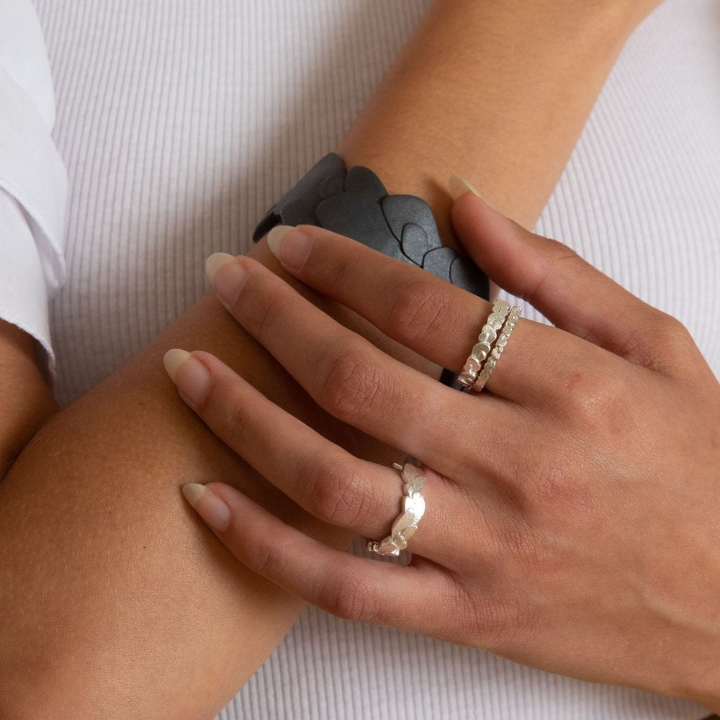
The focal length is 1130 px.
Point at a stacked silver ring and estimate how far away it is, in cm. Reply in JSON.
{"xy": [486, 346], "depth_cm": 24.0}
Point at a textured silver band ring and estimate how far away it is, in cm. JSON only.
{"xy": [406, 513], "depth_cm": 23.4}
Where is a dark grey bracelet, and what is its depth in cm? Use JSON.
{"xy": [374, 222], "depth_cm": 26.2}
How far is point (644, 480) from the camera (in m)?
0.249
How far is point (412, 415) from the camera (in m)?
0.236
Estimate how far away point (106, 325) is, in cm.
29.2
